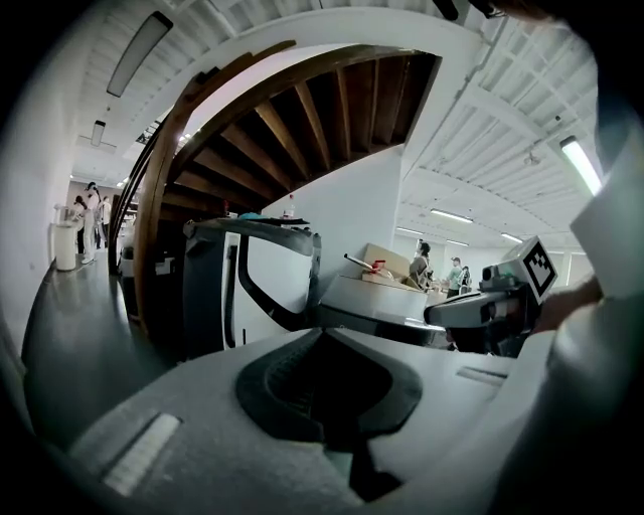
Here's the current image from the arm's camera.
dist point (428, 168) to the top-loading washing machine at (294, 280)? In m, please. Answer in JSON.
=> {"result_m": null}
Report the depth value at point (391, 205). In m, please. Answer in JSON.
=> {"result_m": 1.80}
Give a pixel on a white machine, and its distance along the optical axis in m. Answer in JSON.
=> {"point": [256, 286], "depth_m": 0.63}
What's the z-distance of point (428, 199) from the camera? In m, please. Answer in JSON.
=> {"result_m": 3.31}
